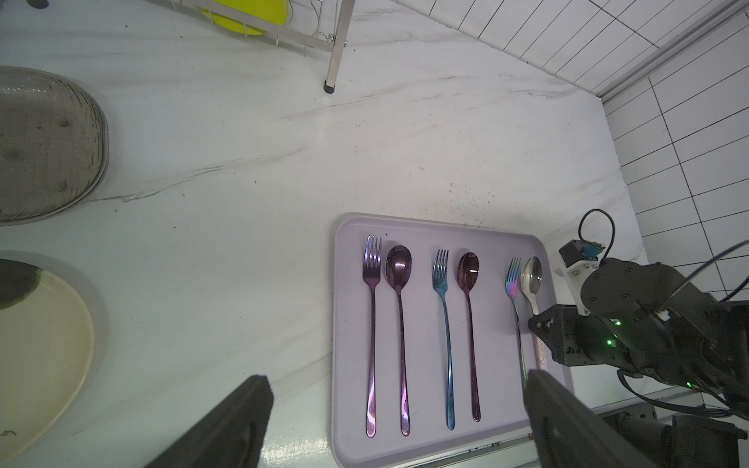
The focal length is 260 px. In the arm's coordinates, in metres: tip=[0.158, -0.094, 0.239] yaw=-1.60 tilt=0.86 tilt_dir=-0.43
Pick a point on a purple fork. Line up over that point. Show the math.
Purple fork: at (373, 275)
Spot straight below the gripper: (298, 341)
Offset right in the picture ~ 0.087 m
Offset up in the picture ~ 0.072 m
Picture right, in the arm's axes = (cos(yaw), sin(yaw)) = (cos(-1.60), sin(-1.60)) = (-0.029, -1.000)
Picture up, in the arm's axes = (-sin(yaw), cos(yaw)) = (1.000, -0.029)
Move = offset right * picture right + offset up * picture up = 0.087 * (-0.029, -1.000) + 0.072 * (1.000, -0.029) = (0.069, -0.089) m
New position = tip + move = (0.158, -0.094) + (0.069, -0.089) = (0.227, -0.183) m
Distance to move = sqrt(0.069**2 + (-0.089)**2) = 0.113 m
Already lined up (within 0.02 m)? 0.113 >= 0.02, so no
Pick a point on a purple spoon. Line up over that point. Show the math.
Purple spoon: at (398, 264)
Spot straight below the gripper: (298, 341)
Offset right in the picture ~ 0.116 m
Offset up in the picture ~ 0.085 m
Picture right, in the arm's axes = (cos(yaw), sin(yaw)) = (cos(-1.60), sin(-1.60)) = (-0.029, -1.000)
Picture up, in the arm's axes = (-sin(yaw), cos(yaw)) = (1.000, -0.029)
Move = offset right * picture right + offset up * picture up = 0.116 * (-0.029, -1.000) + 0.085 * (1.000, -0.029) = (0.082, -0.118) m
New position = tip + move = (0.158, -0.094) + (0.082, -0.118) = (0.240, -0.212) m
Distance to move = sqrt(0.082**2 + (-0.118)**2) = 0.144 m
Already lined up (within 0.02 m)? 0.144 >= 0.02, so no
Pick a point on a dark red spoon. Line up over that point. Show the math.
Dark red spoon: at (469, 268)
Spot straight below the gripper: (298, 341)
Offset right in the picture ~ 0.231 m
Offset up in the picture ~ 0.089 m
Picture right, in the arm's axes = (cos(yaw), sin(yaw)) = (cos(-1.60), sin(-1.60)) = (-0.029, -1.000)
Picture up, in the arm's axes = (-sin(yaw), cos(yaw)) = (1.000, -0.029)
Move = offset right * picture right + offset up * picture up = 0.231 * (-0.029, -1.000) + 0.089 * (1.000, -0.029) = (0.082, -0.234) m
New position = tip + move = (0.158, -0.094) + (0.082, -0.234) = (0.240, -0.328) m
Distance to move = sqrt(0.082**2 + (-0.234)**2) = 0.248 m
Already lined up (within 0.02 m)? 0.248 >= 0.02, so no
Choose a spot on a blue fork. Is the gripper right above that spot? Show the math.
Blue fork: at (441, 275)
Spot straight below the gripper: (298, 341)
Offset right in the picture ~ 0.193 m
Offset up in the picture ~ 0.078 m
Picture right, in the arm's axes = (cos(yaw), sin(yaw)) = (cos(-1.60), sin(-1.60)) = (-0.029, -1.000)
Picture up, in the arm's axes = (-sin(yaw), cos(yaw)) = (1.000, -0.029)
Move = offset right * picture right + offset up * picture up = 0.193 * (-0.029, -1.000) + 0.078 * (1.000, -0.029) = (0.072, -0.195) m
New position = tip + move = (0.158, -0.094) + (0.072, -0.195) = (0.230, -0.289) m
Distance to move = sqrt(0.072**2 + (-0.195)**2) = 0.208 m
Lined up (within 0.02 m)? 0.208 >= 0.02, so no
